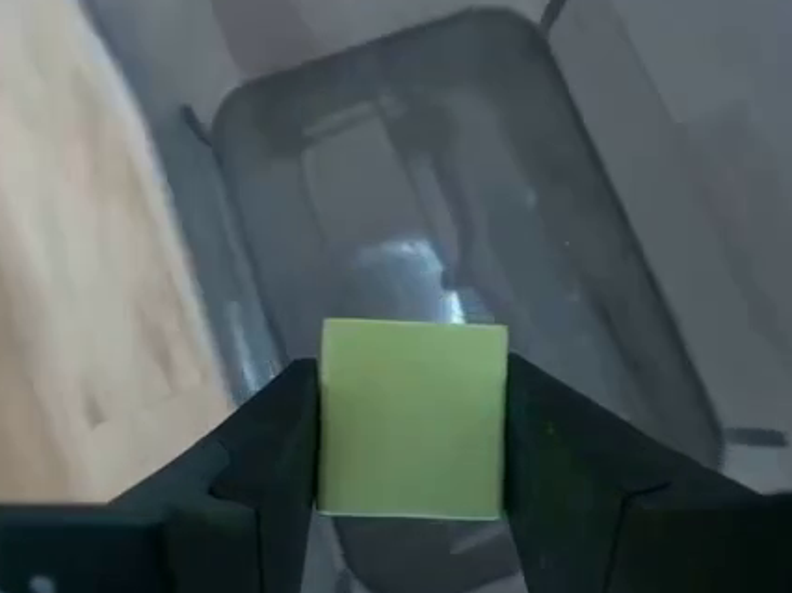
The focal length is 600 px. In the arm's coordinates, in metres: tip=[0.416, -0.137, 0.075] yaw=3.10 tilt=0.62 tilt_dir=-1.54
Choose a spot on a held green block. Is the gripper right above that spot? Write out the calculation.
Held green block: at (413, 419)
Going straight down, the gripper lands at: (397, 383)
Gap right in the picture ≈ 0.002 m
Gap up in the picture ≈ -0.007 m
Picture right, in the arm's axes = (cos(yaw), sin(yaw)) = (cos(3.10), sin(3.10)) = (-0.999, 0.042)
Picture up, in the arm's axes = (-sin(yaw), cos(yaw)) = (-0.042, -0.999)
Move = gap right × picture right + gap up × picture up = 0.002 × (-0.999, 0.042) + (-0.007) × (-0.042, -0.999) = (-0.002, 0.007) m
Goal = tip + move = (0.416, -0.137) + (-0.002, 0.007) = (0.414, -0.130) m
Distance to move = √((-0.002)² + 0.007²) = 0.007 m
Lined up (within 0.02 m)? 0.007 < 0.02, so yes
